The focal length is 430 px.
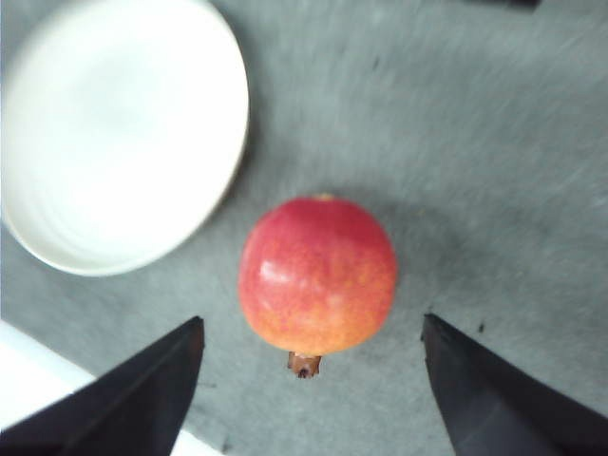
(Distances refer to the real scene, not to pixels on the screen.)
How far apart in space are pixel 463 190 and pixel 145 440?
0.655ft

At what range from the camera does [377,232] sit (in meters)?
0.201

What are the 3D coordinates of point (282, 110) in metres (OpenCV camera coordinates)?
(-0.019, -0.075, 0.276)

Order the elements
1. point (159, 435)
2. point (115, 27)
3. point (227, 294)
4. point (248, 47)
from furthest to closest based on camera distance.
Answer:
point (115, 27) → point (248, 47) → point (227, 294) → point (159, 435)

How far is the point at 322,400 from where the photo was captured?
24.3 centimetres

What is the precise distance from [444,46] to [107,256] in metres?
0.247

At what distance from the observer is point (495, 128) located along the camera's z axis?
0.237 meters

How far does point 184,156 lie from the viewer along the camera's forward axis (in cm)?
29.0

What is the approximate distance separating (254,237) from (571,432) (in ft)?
0.494

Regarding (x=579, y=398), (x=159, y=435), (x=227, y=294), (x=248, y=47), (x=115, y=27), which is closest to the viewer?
(x=159, y=435)

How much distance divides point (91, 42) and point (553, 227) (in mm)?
330

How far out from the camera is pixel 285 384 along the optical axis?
0.821 ft

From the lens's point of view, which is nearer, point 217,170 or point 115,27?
point 217,170

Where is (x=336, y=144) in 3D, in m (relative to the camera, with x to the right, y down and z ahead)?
(0.015, -0.050, 0.262)

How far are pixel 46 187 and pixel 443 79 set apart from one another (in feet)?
0.930

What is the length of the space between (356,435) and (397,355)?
4.9cm

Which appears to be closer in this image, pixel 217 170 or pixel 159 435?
pixel 159 435

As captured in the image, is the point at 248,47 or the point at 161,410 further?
the point at 248,47

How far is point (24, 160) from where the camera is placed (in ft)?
1.037

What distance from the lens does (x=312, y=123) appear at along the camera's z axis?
10.59 inches

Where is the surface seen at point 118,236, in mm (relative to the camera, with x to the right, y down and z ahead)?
(-132, 6, 292)

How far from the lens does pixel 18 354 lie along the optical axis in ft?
1.011

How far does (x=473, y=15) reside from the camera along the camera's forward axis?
0.820 feet
